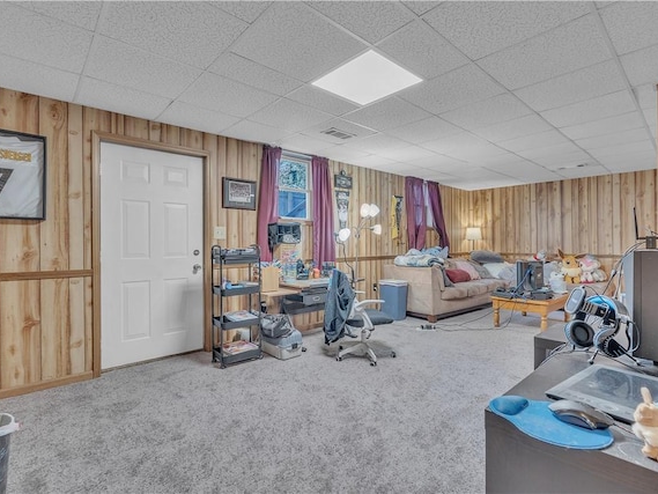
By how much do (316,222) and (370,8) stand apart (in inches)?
121

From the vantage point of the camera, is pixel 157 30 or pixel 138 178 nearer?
pixel 157 30

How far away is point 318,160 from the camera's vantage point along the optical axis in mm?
4795

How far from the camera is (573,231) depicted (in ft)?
22.7

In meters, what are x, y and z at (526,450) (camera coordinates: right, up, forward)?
(0.43, -0.44, 0.76)

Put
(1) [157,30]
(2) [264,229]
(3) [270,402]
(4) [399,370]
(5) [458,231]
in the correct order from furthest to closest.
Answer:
(5) [458,231], (2) [264,229], (4) [399,370], (3) [270,402], (1) [157,30]

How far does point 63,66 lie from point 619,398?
3327mm

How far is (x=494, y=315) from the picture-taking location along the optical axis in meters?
4.80

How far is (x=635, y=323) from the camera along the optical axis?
47.4 inches

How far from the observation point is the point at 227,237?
389 centimetres

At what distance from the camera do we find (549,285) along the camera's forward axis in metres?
5.15

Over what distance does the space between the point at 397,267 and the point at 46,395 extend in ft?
14.7

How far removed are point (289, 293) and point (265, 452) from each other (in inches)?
78.9

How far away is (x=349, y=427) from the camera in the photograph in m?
2.19

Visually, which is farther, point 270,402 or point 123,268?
point 123,268

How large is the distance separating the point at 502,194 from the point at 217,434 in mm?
7639

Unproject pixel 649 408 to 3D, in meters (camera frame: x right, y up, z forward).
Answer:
(0.63, -0.32, 0.70)

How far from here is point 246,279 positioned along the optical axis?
158 inches

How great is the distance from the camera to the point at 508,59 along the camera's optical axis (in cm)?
233

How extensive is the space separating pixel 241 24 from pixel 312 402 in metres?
2.49

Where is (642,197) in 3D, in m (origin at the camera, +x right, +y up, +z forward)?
(5.44, 0.86, 6.15)

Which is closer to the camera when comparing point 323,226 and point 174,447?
point 174,447

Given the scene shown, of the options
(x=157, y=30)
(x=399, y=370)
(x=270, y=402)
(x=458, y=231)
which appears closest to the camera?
(x=157, y=30)
